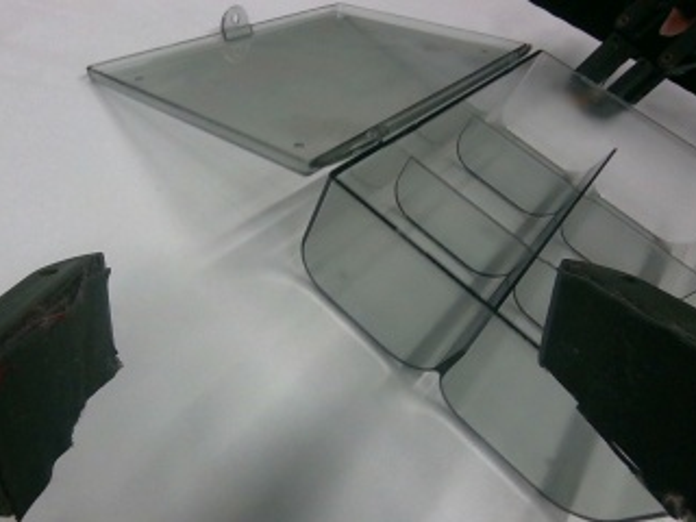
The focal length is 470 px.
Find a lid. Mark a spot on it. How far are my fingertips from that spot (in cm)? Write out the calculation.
Where the fingertips would meet: pixel (323, 292), depth ≈ 11.4 cm
Lid: pixel (303, 83), depth ≈ 24.7 cm
Forward = object depth − fingertip depth = 24.7 − 11.4 = 13.3 cm
Right of the fingertips ≈ 0.1 cm
Down from the fingertips ≈ -10.1 cm
Distance = √(forward² + right² + down²) = √(13.3² + 0.1² + (-10.1)²) = 16.7 cm
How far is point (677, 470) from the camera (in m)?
0.064
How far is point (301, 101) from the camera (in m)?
0.237
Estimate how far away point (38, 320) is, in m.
0.069
